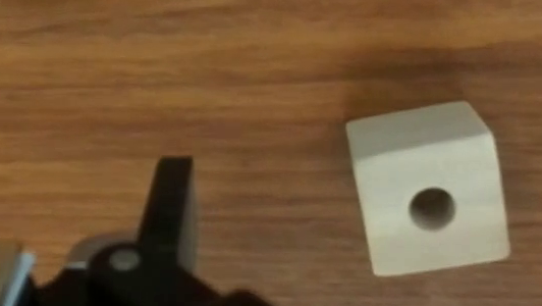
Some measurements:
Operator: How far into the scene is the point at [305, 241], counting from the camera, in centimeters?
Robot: Around 19.8 cm
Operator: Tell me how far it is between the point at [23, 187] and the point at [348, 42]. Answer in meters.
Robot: Around 0.094 m
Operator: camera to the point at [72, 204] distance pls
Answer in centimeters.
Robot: Around 20.0 cm
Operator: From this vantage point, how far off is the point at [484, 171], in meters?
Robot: Around 0.156 m
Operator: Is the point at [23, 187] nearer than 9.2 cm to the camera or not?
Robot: No
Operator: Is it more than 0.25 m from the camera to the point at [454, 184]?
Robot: No
